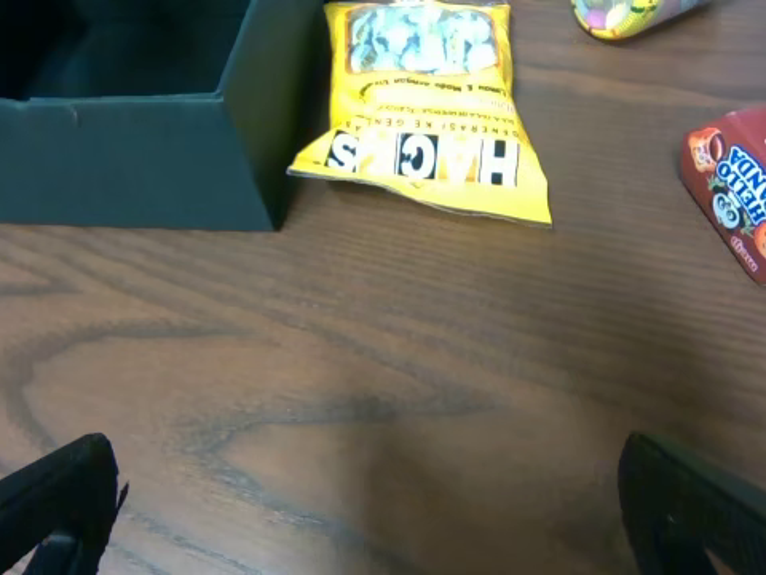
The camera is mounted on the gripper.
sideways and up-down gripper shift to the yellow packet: 2.8cm right, then 3.5cm up.
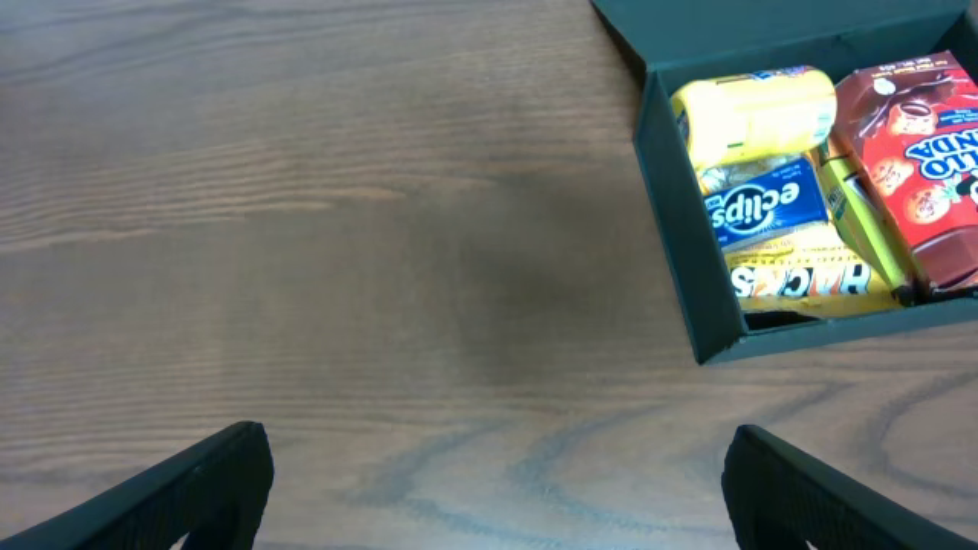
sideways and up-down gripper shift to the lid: 12.8cm right, then 7.6cm up.
